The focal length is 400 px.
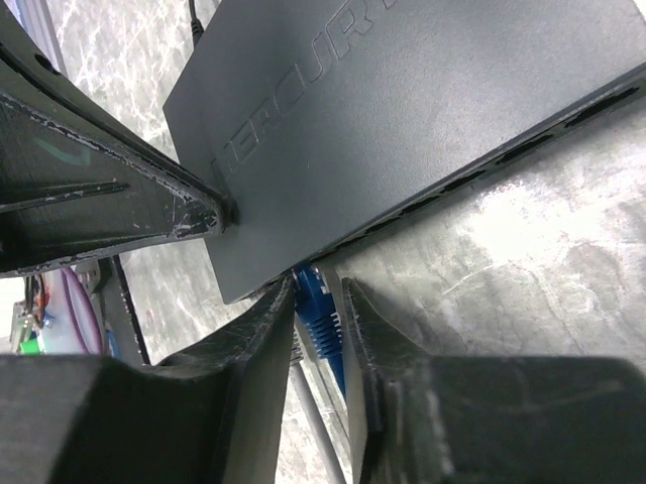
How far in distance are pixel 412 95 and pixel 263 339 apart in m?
0.067

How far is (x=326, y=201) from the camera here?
4.68 inches

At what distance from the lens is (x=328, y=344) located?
0.140 m

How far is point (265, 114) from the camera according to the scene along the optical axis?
0.133 m

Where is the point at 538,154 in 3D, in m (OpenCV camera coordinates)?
(0.052, -0.021, 0.099)

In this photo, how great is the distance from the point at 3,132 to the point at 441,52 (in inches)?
5.23

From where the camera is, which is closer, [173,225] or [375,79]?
[375,79]

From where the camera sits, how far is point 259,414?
0.290 feet

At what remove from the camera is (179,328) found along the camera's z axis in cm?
27.3

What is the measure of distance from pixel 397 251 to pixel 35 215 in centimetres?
12.6

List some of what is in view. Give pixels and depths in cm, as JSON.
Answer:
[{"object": "blue plug", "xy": [320, 310], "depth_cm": 14.1}]

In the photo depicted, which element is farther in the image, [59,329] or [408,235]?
[59,329]

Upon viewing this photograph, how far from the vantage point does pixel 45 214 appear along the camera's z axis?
137 mm

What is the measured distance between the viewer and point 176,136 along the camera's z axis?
18.1 cm

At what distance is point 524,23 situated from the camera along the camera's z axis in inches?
2.94

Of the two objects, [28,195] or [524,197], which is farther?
[28,195]

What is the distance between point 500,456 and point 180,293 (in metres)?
0.261

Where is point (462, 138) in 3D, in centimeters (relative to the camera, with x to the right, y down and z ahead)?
(2.9, -2.2, 8.7)
